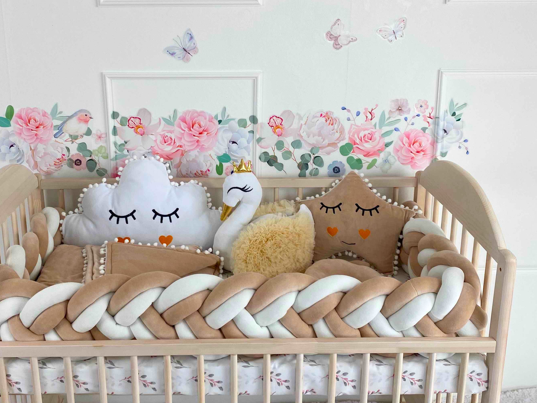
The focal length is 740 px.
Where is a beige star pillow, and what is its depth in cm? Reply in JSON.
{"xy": [357, 223], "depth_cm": 214.9}
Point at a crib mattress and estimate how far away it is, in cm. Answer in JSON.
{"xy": [243, 374], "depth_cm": 177.3}
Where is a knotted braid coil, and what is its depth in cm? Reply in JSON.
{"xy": [249, 303], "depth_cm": 170.3}
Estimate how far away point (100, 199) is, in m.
2.155
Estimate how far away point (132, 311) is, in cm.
169.0
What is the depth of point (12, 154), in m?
2.310
